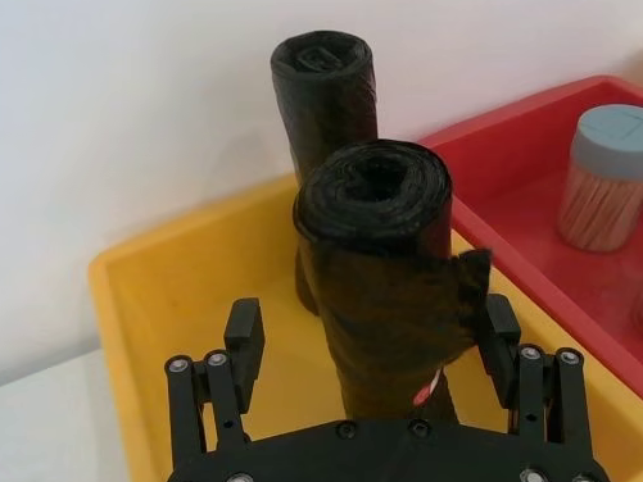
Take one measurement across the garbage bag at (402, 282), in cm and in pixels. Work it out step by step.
True size ≈ 5.3 cm
Endpoints: (319, 307), (489, 257)
Size in the image = sqrt((489 - 319)^2 + (307 - 257)^2) = 177 px
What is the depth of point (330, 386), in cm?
28.4
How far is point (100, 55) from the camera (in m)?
0.233
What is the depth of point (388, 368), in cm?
16.5
